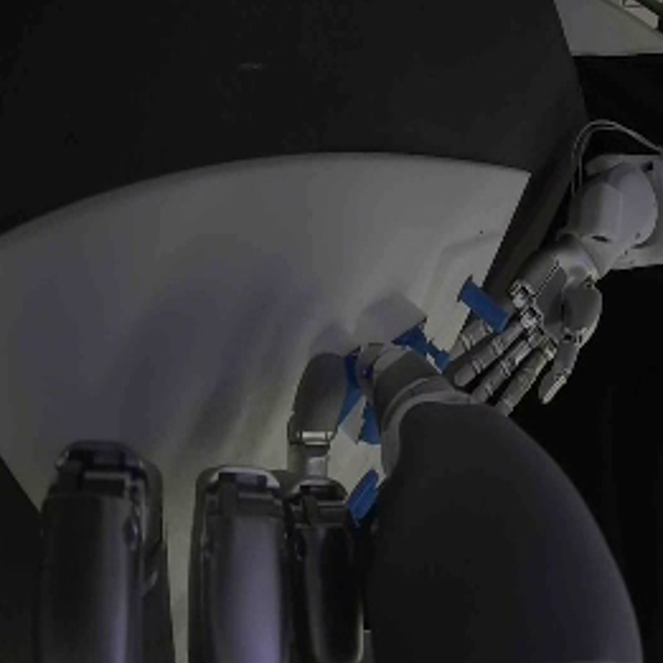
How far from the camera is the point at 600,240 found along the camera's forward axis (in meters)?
0.298

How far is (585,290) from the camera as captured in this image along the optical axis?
31.1 cm

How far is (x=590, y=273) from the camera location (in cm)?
32.3

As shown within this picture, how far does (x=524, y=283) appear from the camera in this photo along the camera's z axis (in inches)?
13.53

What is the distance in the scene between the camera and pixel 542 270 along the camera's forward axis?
34.1 centimetres

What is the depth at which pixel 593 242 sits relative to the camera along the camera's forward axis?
0.307 meters

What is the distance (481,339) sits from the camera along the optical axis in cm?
35.4

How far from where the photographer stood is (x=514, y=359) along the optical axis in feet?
1.141
